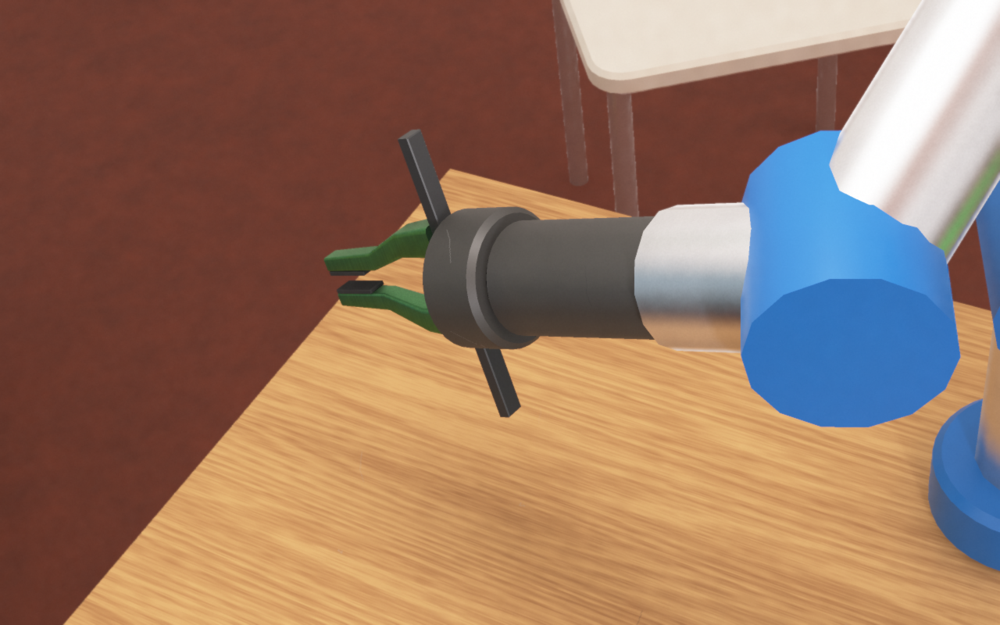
### What's the camera depth reading for pixel (973, 22) in millimeters?
Its depth is about 534 mm.

### Can you tell if pixel (489, 383) is more than 500 mm away from the camera? Answer yes or no.
Yes

### How long would a straight line from pixel (980, 501) to pixel (51, 253) be in millimeters?
It comes to 1927 mm.

### How far back from pixel (980, 501) is pixel (51, 253) along the optical axis in millimeters?
Approximately 1697 mm.

### Out of pixel (942, 431) and pixel (180, 348), which is closer in?
Pixel (942, 431), it seems.

